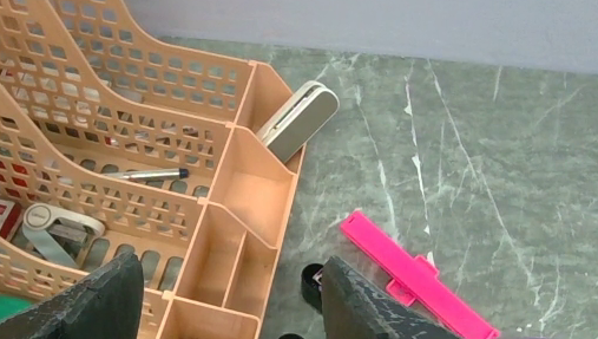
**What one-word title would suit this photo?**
Organizer

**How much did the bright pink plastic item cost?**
The photo can't tell us that.

**Find which of the orange organizer at x=249, y=188 and pixel x=494, y=106 lies farther from the camera.**
pixel x=494, y=106

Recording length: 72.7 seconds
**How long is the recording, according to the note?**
72.7 seconds

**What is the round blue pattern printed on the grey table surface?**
There isn't one; it has pale, vein-like streaks.

